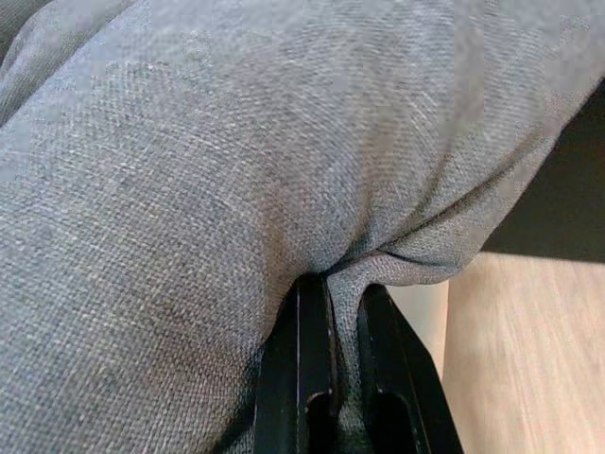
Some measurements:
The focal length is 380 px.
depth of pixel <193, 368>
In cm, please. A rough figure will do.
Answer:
Roughly 7cm
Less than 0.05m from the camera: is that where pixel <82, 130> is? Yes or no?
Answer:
No
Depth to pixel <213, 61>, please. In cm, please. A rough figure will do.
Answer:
Roughly 7cm
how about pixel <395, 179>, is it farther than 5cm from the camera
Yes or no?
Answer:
Yes
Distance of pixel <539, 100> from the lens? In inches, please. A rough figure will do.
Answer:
Roughly 4in
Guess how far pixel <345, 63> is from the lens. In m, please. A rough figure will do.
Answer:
Roughly 0.07m
